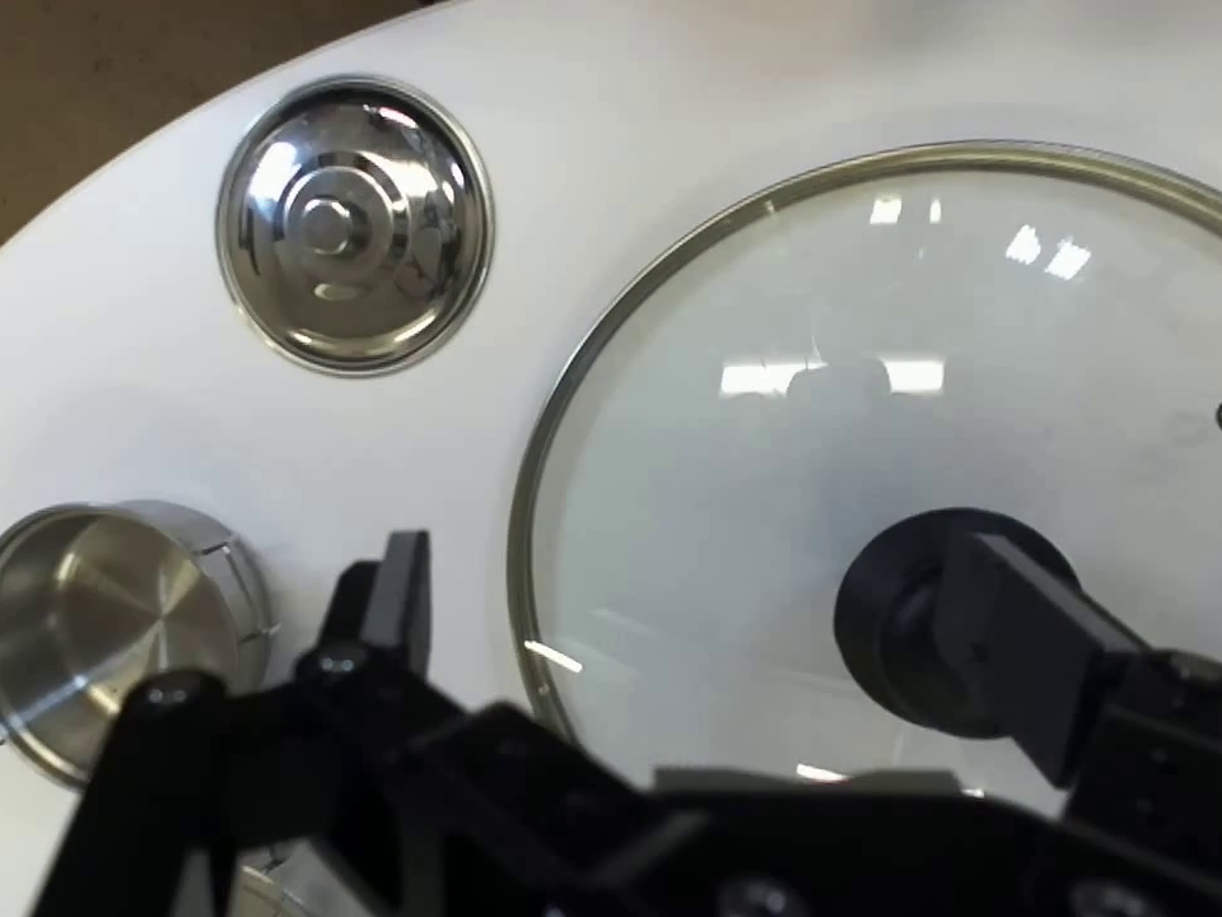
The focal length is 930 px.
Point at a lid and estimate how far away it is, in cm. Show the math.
Pixel: (355, 195)
Endpoints: (266, 115), (445, 334)
Apparent size = sqrt((445 - 266)**2 + (334 - 115)**2) = 283 px
Real size ~ 9.1 cm
Distance = focal length * real size / apparent size = 930 * 9.1 / 283 = 29.9 cm
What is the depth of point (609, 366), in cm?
29.0
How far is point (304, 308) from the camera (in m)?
0.308
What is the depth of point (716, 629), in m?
0.296
